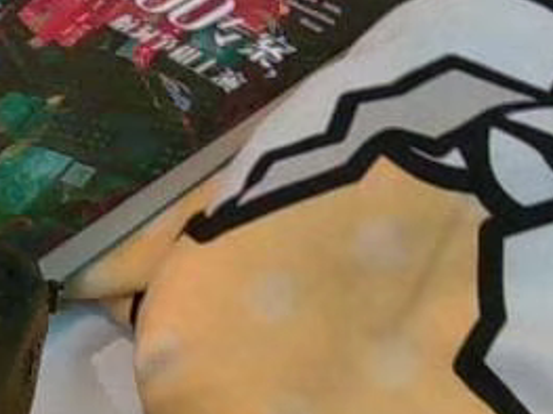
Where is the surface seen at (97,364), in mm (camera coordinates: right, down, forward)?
(-48, 43, 228)

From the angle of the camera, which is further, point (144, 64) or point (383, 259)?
point (144, 64)

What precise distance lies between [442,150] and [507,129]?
0.019m

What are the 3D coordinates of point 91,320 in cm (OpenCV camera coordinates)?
(-5.1, 3.1, 23.3)

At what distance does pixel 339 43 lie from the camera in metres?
0.275

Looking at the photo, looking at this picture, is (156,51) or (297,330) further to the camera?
(156,51)

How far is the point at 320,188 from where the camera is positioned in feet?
0.655

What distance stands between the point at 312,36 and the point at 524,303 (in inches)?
5.01

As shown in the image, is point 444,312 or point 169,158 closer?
point 444,312

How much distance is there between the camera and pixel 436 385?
0.585 feet

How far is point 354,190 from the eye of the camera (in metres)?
0.199

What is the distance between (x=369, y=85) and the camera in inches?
8.85

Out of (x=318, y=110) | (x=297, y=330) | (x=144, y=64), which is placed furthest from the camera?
(x=144, y=64)

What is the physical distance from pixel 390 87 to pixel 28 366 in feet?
0.491

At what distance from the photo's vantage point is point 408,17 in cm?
25.3

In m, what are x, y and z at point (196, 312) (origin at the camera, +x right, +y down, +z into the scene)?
(-0.018, 0.023, 0.188)

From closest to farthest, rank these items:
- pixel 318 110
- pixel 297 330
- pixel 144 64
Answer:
pixel 297 330, pixel 318 110, pixel 144 64

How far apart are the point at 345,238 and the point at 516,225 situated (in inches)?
1.53

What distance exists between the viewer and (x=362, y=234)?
0.194 m

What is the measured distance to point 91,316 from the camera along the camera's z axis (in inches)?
9.19

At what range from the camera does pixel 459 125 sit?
21.1 centimetres

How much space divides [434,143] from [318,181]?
0.098 ft

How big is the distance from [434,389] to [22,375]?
0.107 metres
